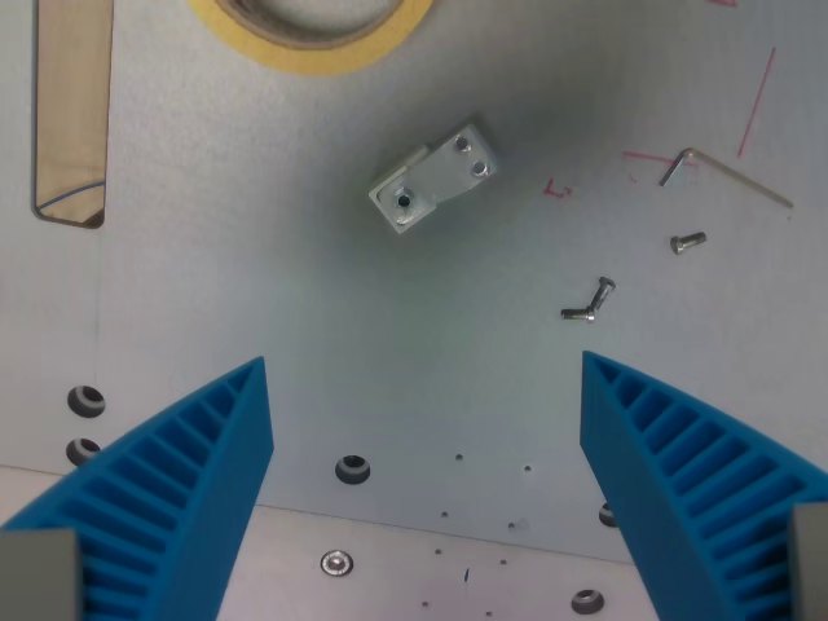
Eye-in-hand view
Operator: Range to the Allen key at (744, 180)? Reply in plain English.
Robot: It's roughly 30.2 cm from the lens.
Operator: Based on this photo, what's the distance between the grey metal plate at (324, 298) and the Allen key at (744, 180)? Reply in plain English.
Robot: roughly 17.0 cm
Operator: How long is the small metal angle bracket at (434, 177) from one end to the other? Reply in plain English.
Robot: 4.7 cm.
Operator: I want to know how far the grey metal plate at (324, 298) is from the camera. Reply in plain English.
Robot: I'd say 32.0 cm.
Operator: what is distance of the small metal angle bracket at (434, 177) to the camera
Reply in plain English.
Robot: Estimated at 28.5 cm.
